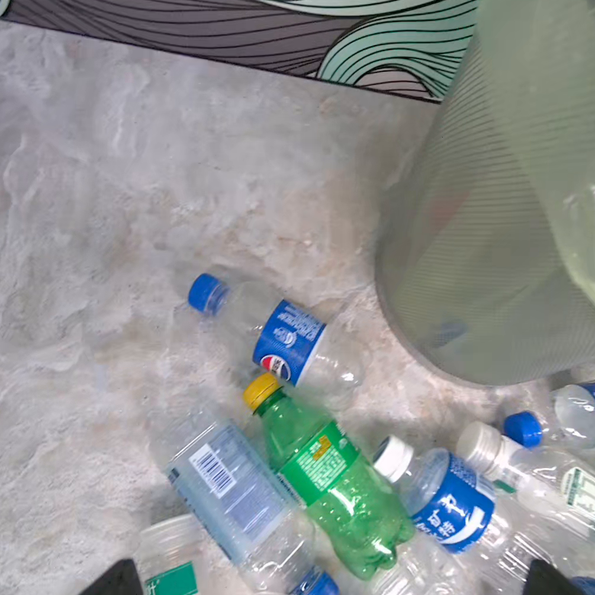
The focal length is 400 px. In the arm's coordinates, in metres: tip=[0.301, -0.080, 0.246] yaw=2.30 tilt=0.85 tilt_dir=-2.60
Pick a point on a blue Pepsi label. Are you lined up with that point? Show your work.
Blue Pepsi label: pixel (289, 339)
Spot straight below the gripper: (270, 534)
Gap right in the picture ≈ 0.008 m
Gap up in the picture ≈ 0.129 m
Picture right, in the arm's axes = (cos(yaw), sin(yaw)) = (cos(2.30), sin(2.30)) = (-0.666, 0.746)
Picture up, in the arm's axes = (-sin(yaw), cos(yaw)) = (-0.746, -0.666)
Move = gap right × picture right + gap up × picture up = 0.008 × (-0.666, 0.746) + 0.129 × (-0.746, -0.666) = (-0.102, -0.080) m
New position = tip + move = (0.301, -0.080) + (-0.102, -0.080) = (0.199, -0.160) m
Length of the move = √((-0.102)² + (-0.080)²) = 0.130 m
Lined up (within 0.02 m)? 0.130 ≥ 0.02, so no
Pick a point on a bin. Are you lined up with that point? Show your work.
Bin: pixel (510, 258)
Spot straight below the gripper: (270, 534)
Gap right in the picture ≈ 0.137 m
Gap up in the picture ≈ 0.151 m
Picture right, in the arm's axes = (cos(yaw), sin(yaw)) = (cos(2.30), sin(2.30)) = (-0.666, 0.746)
Picture up, in the arm's axes = (-sin(yaw), cos(yaw)) = (-0.746, -0.666)
Move = gap right × picture right + gap up × picture up = 0.137 × (-0.666, 0.746) + 0.151 × (-0.746, -0.666) = (-0.204, 0.002) m
New position = tip + move = (0.301, -0.080) + (-0.204, 0.002) = (0.097, -0.078) m
Length of the move = √((-0.204)² + 0.002²) = 0.204 m
Lined up (within 0.02 m)? 0.204 ≥ 0.02, so no
